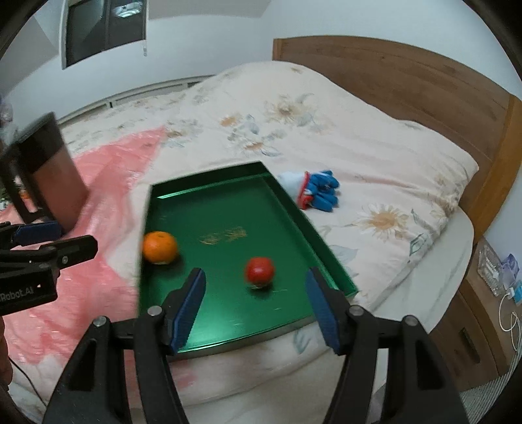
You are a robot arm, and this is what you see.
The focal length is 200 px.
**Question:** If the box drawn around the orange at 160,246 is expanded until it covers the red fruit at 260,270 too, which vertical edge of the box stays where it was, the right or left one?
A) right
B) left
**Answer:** B

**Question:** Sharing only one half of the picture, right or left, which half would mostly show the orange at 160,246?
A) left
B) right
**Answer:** A

